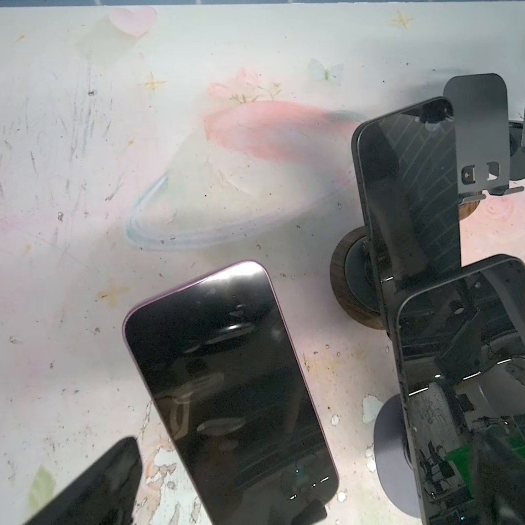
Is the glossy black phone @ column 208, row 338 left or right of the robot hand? For the glossy black phone @ column 208, row 338, it's left.
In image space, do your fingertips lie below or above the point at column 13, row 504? In the photo, the fingertips are above the point at column 13, row 504.
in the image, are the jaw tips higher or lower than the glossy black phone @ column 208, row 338 The jaw tips are lower in the image.
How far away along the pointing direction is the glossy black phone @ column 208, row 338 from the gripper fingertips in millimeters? 67 mm more.
